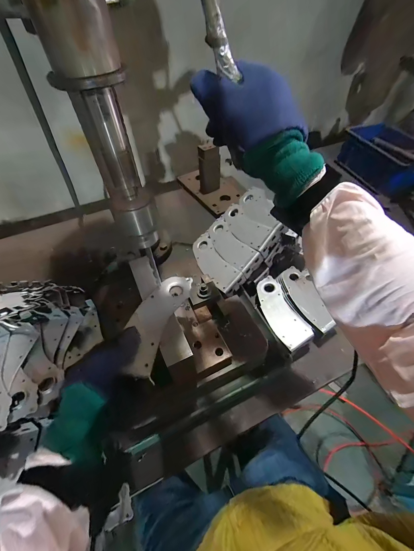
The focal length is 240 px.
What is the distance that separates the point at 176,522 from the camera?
0.471m

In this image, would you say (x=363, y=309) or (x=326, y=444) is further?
(x=326, y=444)

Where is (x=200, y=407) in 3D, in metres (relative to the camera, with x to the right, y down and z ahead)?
(-0.011, 0.237, 0.424)

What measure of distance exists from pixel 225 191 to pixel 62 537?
0.880 metres

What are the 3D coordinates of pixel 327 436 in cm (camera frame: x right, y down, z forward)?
(52.8, 70.6, 103.3)

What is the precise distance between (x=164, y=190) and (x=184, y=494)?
1220mm

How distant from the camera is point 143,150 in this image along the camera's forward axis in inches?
44.39

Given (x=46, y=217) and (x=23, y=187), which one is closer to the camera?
(x=23, y=187)

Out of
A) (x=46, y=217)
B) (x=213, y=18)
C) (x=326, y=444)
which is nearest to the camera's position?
(x=213, y=18)

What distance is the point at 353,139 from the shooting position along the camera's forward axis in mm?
887

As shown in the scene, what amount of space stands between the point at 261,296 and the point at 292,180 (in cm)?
35.2

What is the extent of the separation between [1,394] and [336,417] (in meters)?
1.241

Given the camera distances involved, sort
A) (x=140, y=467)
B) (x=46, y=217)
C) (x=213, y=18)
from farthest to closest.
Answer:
1. (x=46, y=217)
2. (x=140, y=467)
3. (x=213, y=18)

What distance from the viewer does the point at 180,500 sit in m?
0.504

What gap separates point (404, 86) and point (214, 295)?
1.606 m

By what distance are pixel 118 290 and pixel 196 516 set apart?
48.7 cm

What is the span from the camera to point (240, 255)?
552 millimetres

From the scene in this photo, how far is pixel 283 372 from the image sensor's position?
0.455 meters

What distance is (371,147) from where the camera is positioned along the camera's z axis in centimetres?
82.3

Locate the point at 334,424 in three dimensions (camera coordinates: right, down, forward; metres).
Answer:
(0.566, 0.663, 1.052)

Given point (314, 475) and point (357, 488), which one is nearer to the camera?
point (314, 475)

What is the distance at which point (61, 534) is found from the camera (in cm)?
21.3

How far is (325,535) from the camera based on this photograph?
22.3cm
